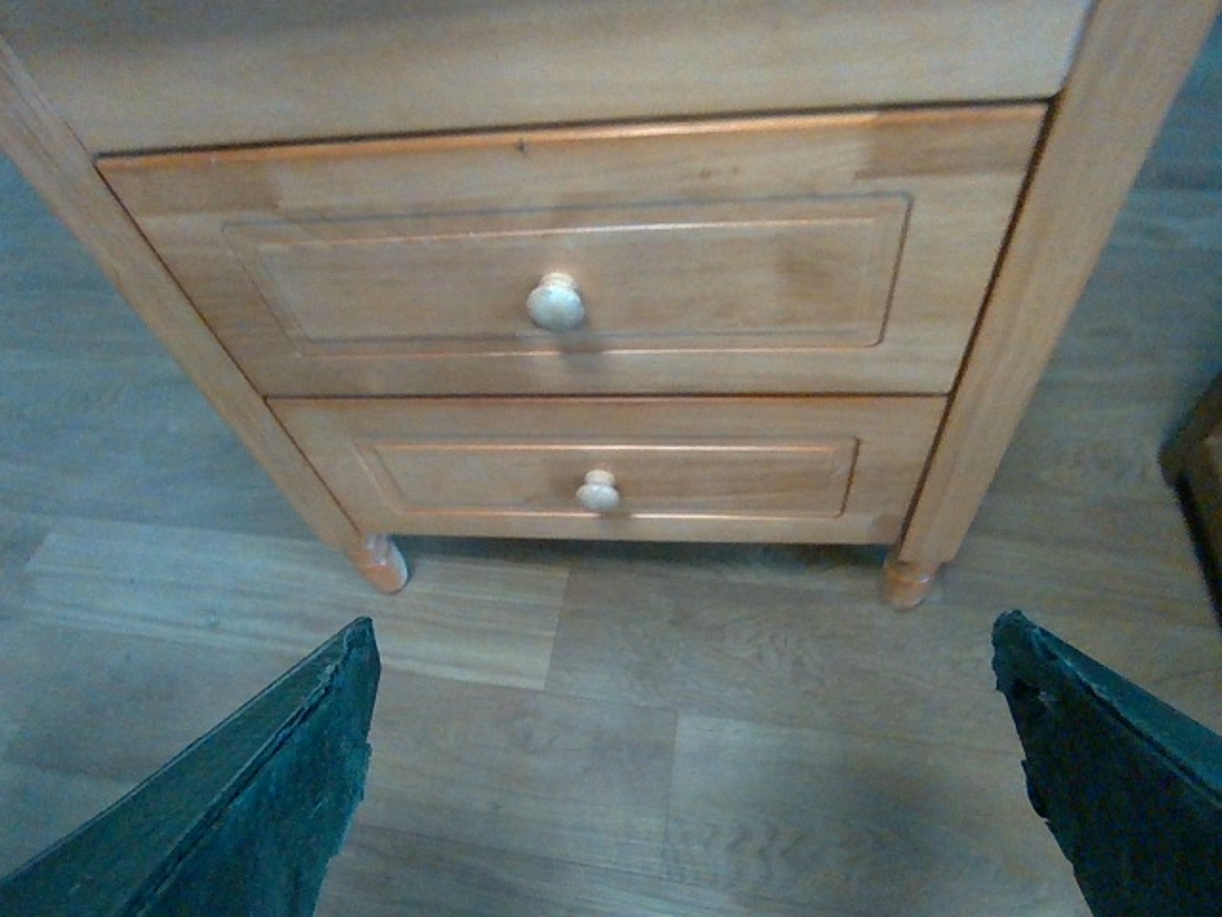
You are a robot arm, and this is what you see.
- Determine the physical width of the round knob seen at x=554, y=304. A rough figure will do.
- about 23mm
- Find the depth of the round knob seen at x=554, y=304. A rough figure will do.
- about 330mm
